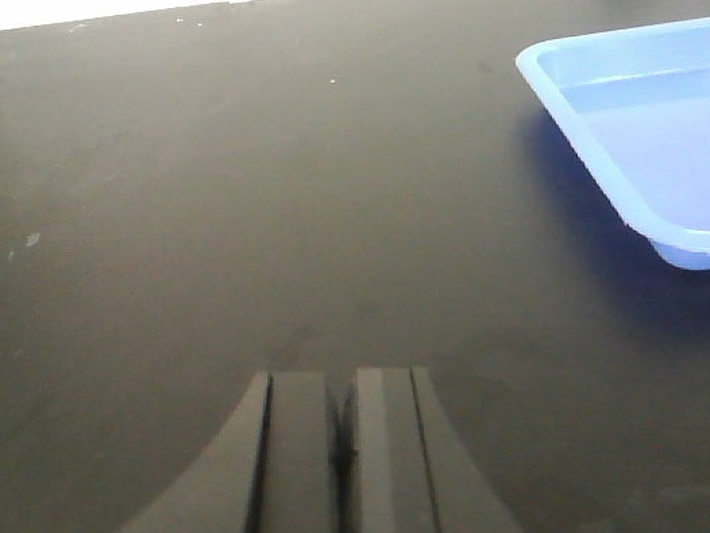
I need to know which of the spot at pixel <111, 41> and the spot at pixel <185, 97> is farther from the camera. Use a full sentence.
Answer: Of the spot at pixel <111, 41> and the spot at pixel <185, 97>, the camera is farther from the spot at pixel <111, 41>.
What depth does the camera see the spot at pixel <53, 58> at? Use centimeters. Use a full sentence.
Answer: Relative to the camera, the spot at pixel <53, 58> sits at a depth of 67.6 cm.
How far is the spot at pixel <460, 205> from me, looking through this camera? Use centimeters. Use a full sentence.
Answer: Relative to the camera, the spot at pixel <460, 205> sits at a depth of 37.7 cm.
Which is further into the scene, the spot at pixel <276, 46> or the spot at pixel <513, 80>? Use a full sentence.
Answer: Of the pair the spot at pixel <276, 46> and the spot at pixel <513, 80>, the one farther out is the spot at pixel <276, 46>.
